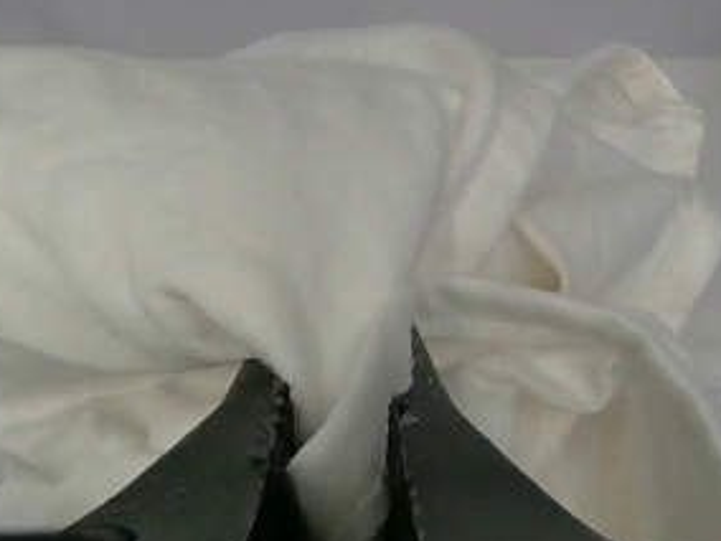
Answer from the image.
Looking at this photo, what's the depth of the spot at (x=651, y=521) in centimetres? 17.3
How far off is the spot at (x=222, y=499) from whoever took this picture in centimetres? 8.3
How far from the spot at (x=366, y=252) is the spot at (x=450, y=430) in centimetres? 4.2
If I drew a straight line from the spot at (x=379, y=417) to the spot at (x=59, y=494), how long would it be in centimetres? 6.9
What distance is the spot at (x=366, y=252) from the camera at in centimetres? 13.8
